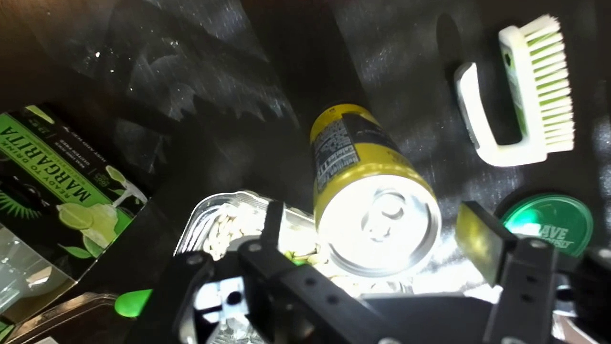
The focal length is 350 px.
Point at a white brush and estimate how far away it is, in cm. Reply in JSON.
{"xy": [533, 42], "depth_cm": 22.6}
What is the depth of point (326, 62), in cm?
26.4
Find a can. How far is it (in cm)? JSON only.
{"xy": [376, 208], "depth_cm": 15.6}
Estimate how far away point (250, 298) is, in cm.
11.6
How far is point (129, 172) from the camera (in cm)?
30.1
